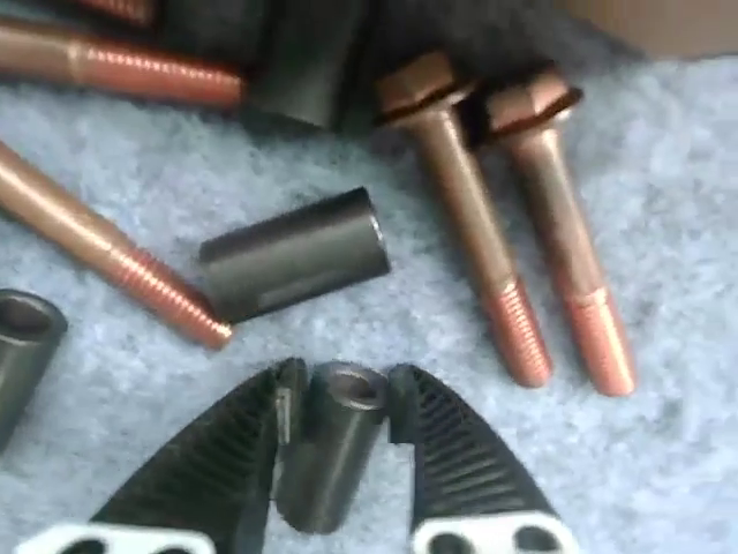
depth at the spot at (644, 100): 11.1 cm
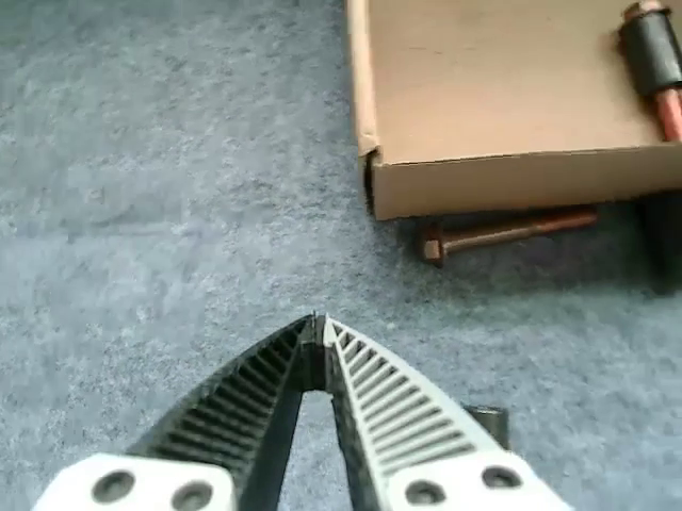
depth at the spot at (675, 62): 18.2 cm
